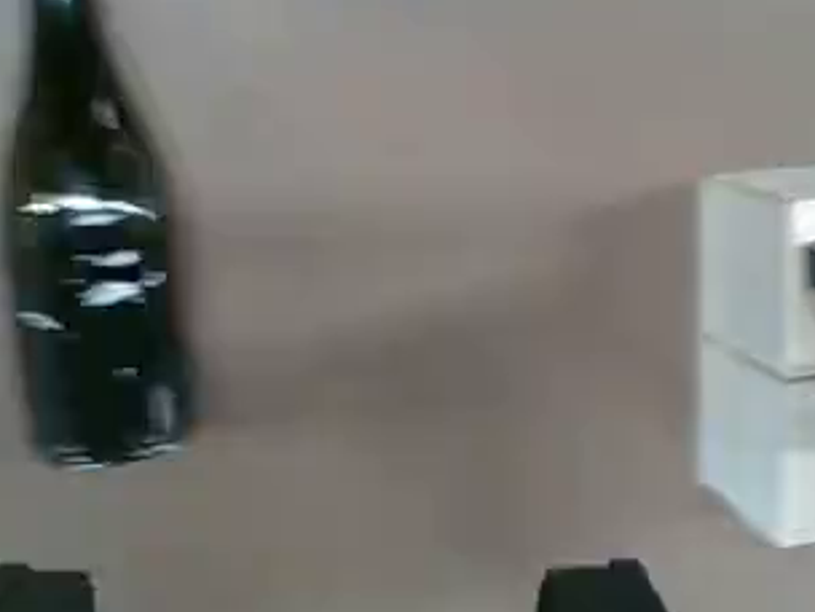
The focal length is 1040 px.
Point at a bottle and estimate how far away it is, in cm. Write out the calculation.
Pixel: (87, 234)
Edge pixels: (10, 162), (150, 142)
Size in the image = √((150 − 10)² + (162 − 142)²) = 141 px
True size ≈ 6.6 cm
Distance = focal length × true size / size in the image = 1040 × 6.6 / 141 = 48.7 cm
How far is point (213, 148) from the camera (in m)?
0.563
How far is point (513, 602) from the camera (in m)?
0.663
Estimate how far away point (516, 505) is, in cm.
64.9
